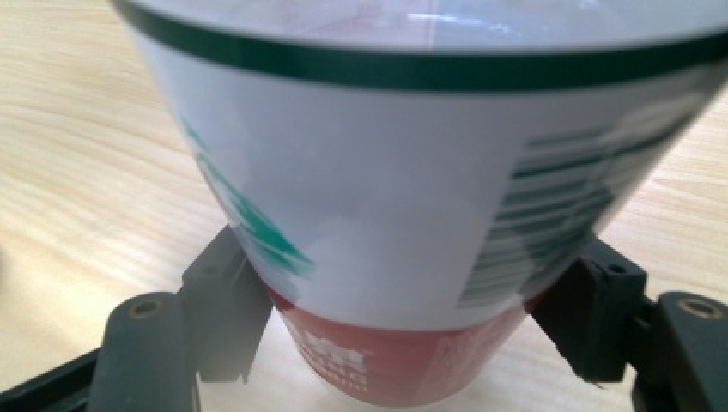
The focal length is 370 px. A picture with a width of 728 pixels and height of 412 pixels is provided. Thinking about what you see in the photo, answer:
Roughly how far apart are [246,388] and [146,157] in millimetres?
153

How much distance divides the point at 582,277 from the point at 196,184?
0.619 feet

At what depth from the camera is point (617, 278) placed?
2.70 inches

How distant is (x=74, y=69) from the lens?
0.291 m

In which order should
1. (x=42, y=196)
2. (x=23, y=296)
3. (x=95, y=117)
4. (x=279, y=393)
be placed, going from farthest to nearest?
(x=95, y=117) → (x=42, y=196) → (x=23, y=296) → (x=279, y=393)

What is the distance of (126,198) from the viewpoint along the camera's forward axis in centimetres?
20.0

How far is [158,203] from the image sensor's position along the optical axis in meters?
0.196

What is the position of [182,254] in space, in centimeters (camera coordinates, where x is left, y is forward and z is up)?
(8.5, 17.5, -2.3)

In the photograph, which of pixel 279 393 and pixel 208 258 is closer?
pixel 208 258

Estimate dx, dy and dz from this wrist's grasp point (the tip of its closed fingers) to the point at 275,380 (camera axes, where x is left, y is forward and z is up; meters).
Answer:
(0.042, 0.026, -0.059)

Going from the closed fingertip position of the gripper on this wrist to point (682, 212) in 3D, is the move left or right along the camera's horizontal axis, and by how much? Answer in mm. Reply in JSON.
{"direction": "right", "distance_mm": 141}

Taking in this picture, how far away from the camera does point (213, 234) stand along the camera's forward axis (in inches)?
7.13

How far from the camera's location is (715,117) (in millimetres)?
213

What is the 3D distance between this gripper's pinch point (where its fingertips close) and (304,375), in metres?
0.070

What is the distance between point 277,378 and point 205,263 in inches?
3.27

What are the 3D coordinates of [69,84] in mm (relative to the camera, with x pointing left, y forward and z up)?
(220, 277, 90)

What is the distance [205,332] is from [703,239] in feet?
0.669

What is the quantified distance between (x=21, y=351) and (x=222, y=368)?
13.9cm

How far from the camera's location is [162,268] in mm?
171

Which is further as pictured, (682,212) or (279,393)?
(682,212)

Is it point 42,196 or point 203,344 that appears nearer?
point 203,344

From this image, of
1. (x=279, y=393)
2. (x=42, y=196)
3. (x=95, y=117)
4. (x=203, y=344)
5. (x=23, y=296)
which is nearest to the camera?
(x=203, y=344)

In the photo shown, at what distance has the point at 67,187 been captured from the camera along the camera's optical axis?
0.681 ft

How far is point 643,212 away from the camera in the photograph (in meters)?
0.175

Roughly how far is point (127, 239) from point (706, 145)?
0.305 metres

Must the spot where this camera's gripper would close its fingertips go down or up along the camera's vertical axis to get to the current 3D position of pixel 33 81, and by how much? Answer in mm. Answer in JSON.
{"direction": "up", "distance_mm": 101}

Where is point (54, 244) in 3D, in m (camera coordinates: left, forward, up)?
(0.153, 0.183, -0.019)
